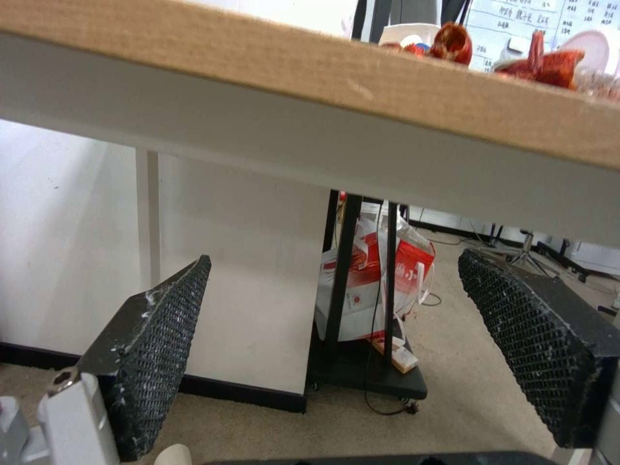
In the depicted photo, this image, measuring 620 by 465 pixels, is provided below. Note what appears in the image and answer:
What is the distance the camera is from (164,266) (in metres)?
0.89

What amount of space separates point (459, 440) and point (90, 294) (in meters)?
1.20

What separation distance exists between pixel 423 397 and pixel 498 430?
12.23 inches

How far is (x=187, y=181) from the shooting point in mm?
829

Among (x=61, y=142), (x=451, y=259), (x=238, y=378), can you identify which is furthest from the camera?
(x=451, y=259)

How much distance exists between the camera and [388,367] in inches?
43.58

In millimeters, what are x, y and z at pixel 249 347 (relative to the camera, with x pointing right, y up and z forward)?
(-178, -249, 955)

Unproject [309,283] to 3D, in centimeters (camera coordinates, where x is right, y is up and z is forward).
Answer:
(0.4, -9.9, 90.9)

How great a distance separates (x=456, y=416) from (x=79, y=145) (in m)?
1.33

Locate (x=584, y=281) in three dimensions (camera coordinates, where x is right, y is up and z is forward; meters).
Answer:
(2.294, -0.274, 2.578)

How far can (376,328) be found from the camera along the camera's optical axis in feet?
3.67

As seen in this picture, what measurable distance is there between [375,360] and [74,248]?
3.206 ft

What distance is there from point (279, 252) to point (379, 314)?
0.43 m

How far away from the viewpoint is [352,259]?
3.806ft

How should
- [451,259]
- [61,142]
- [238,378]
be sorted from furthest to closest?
[451,259], [238,378], [61,142]

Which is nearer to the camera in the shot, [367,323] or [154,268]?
[154,268]

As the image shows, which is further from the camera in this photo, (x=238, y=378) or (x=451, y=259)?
(x=451, y=259)

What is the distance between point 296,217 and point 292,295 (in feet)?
0.57

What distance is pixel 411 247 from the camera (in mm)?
1239

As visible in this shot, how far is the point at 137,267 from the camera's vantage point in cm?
89.3

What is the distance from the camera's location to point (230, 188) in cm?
83.7

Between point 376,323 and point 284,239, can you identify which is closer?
point 284,239

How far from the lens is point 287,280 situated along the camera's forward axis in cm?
90.5
